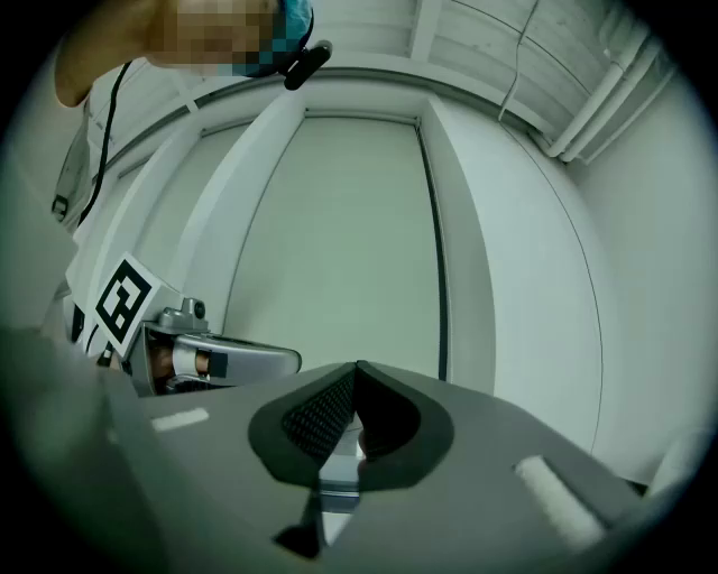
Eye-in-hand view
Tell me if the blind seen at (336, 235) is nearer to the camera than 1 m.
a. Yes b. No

a. Yes

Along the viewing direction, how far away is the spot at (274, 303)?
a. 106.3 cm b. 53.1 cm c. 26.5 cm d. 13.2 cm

b. 53.1 cm

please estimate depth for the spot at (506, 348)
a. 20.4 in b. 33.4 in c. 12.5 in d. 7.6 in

c. 12.5 in

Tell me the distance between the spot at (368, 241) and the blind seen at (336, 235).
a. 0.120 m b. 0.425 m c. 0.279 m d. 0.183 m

a. 0.120 m

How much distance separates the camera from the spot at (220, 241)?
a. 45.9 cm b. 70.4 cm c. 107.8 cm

a. 45.9 cm

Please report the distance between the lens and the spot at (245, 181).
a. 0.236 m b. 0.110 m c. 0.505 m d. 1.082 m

c. 0.505 m

